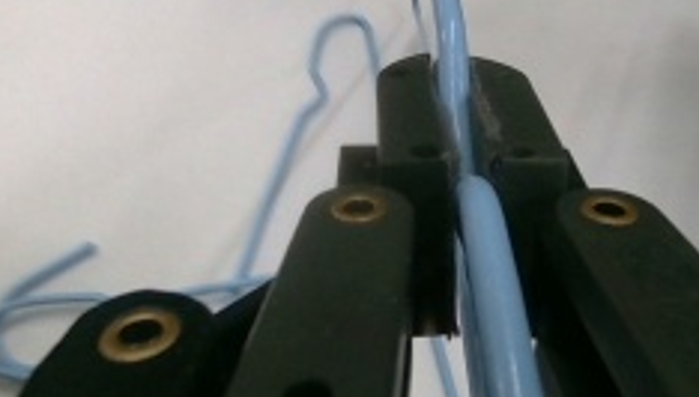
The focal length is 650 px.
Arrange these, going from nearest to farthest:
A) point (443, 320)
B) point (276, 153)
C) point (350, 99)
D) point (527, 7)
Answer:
point (443, 320) < point (276, 153) < point (350, 99) < point (527, 7)

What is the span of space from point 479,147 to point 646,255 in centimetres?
3.2

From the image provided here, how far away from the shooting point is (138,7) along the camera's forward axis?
40.9 cm

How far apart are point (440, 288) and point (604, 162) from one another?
0.995 feet

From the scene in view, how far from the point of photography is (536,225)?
8.5cm

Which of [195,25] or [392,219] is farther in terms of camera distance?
[195,25]

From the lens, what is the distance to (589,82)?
0.39 m

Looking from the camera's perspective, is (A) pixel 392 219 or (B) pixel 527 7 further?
(B) pixel 527 7

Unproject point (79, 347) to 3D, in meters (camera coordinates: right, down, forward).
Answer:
(-0.026, 0.014, 0.065)

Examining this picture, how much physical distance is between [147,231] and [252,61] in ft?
0.41

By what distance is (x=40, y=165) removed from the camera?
0.34 metres

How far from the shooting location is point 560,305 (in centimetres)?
7.9

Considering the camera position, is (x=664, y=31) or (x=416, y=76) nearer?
(x=416, y=76)

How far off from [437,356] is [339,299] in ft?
0.79

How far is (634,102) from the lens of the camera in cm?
38.7

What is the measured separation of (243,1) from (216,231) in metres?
0.17

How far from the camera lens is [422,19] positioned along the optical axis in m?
0.41

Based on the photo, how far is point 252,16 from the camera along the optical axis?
0.41 metres

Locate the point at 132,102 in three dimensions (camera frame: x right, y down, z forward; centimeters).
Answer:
(-11.9, -5.3, 36.7)

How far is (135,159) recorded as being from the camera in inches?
13.66

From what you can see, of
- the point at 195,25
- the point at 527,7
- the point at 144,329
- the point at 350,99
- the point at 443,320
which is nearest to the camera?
the point at 144,329

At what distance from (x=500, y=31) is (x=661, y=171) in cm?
13.6

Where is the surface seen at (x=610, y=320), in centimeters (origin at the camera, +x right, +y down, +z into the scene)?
(2.6, 1.2, 6.3)
